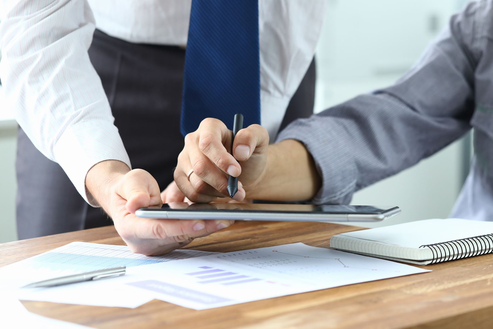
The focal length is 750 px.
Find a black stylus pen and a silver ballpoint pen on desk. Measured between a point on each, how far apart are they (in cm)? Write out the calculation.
Black stylus pen: at (231, 179), depth ~ 69.1 cm
Silver ballpoint pen on desk: at (80, 277), depth ~ 59.7 cm
Difference in the image plane ~ 14.1 cm
Depth difference = 69.1 - 59.7 = 9.4 cm
Total distance = sqrt(difference in the image plane**2 + depth difference**2) = sqrt(14.1**2 + 9.4**2) = 16.9 cm
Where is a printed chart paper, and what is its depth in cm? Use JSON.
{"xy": [261, 275], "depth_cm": 60.3}
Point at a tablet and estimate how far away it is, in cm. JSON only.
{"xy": [267, 212], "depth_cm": 60.0}
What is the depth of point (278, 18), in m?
0.96
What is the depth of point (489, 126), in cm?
101.5
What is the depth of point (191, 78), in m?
0.87
